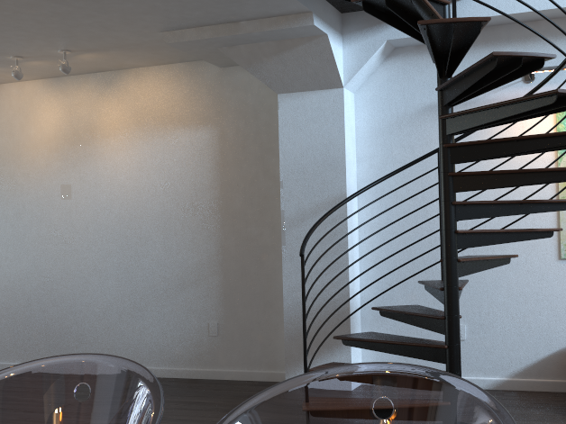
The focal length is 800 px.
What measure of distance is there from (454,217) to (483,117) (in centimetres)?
69

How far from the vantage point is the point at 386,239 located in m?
6.85

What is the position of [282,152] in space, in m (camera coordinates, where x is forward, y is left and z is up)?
(6.92, 0.00, 0.51)

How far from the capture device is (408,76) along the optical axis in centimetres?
682

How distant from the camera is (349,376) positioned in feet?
4.74

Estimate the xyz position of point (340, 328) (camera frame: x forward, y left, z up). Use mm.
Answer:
(6674, -481, -976)

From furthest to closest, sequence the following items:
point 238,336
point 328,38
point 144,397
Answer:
point 238,336 > point 328,38 > point 144,397

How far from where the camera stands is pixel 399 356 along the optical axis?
267 inches

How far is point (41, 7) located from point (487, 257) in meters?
3.64

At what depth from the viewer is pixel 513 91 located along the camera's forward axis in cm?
648

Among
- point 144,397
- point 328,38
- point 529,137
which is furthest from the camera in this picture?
point 328,38

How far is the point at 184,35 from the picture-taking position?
6.51 meters

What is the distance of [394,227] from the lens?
22.4ft

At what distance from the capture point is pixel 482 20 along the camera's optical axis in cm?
423

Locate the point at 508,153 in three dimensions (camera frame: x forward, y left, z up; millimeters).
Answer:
(4909, -1398, 363)

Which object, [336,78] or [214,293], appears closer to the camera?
[336,78]

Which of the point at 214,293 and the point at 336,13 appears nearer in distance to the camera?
the point at 336,13

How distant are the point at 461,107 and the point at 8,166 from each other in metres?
4.70

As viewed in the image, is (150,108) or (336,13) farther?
(150,108)

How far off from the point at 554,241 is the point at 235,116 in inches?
120

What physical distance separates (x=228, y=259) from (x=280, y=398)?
601 cm

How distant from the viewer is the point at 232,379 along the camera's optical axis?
735 centimetres

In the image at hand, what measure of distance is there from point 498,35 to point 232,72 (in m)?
2.42
